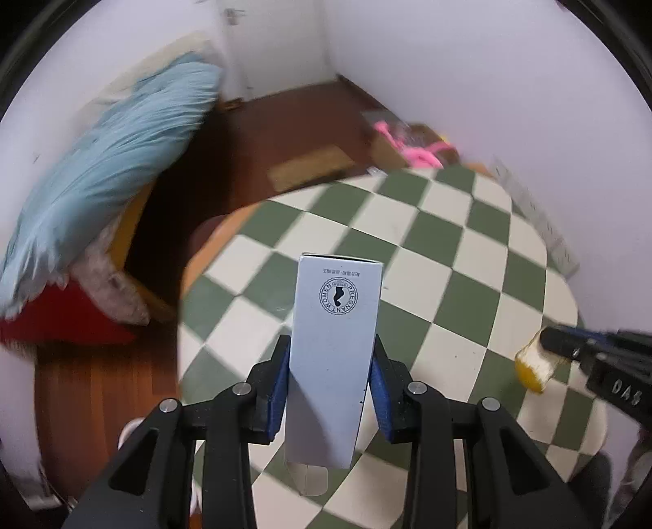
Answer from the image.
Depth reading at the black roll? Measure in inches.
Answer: The camera can't see the black roll from here.
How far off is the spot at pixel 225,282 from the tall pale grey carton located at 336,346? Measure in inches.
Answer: roughly 11.4 inches
